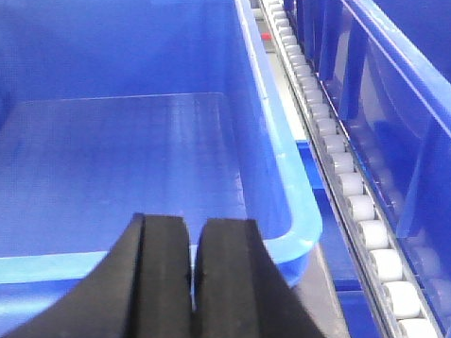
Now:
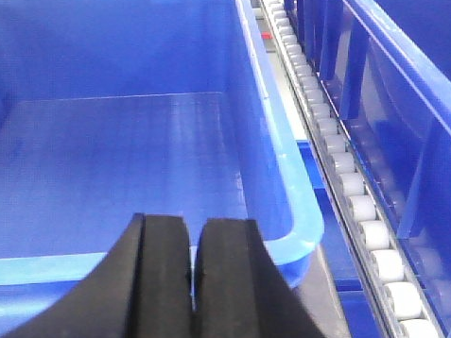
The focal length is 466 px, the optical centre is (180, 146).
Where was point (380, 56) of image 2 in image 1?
[379, 56]
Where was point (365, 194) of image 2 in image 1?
[364, 193]
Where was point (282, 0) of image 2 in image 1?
[281, 1]
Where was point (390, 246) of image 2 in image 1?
[389, 246]
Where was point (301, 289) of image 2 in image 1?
[300, 288]
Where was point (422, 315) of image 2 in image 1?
[420, 315]
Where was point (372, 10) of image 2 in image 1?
[371, 11]
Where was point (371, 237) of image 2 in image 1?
[370, 237]
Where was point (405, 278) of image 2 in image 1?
[403, 278]
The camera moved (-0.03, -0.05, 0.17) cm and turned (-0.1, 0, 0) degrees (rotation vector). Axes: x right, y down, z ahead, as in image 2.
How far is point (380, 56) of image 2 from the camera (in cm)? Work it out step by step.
Match in image 1: (379, 56)
Lens distortion: small
Without the rotation = (379, 56) rotated by (0.1, 0, 0) degrees = (379, 55)
Disparity in x = 379 - 380 = -1 px, too small to triangulate
Depth by eye ~ 43.3 cm
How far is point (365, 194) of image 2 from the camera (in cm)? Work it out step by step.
Match in image 1: (364, 193)
Lens distortion: small
Without the rotation = (364, 193) rotated by (0.1, 0, 0) degrees = (364, 192)
Disparity in y = 192 - 194 = -2 px, too small to triangulate
Depth by eye ~ 49.6 cm
